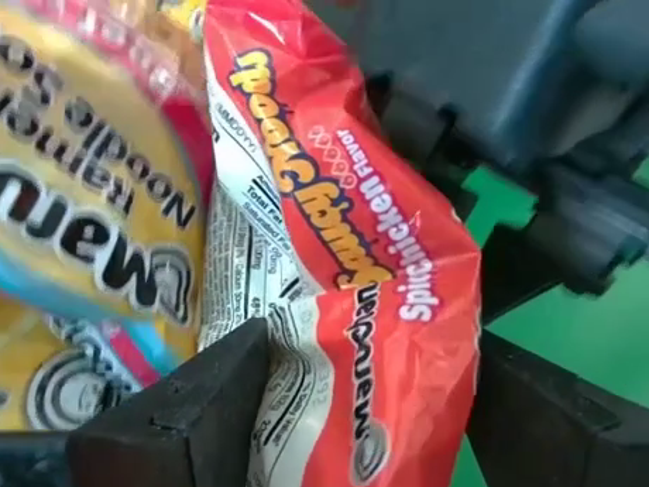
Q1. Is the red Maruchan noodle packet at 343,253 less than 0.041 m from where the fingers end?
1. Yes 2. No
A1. 1

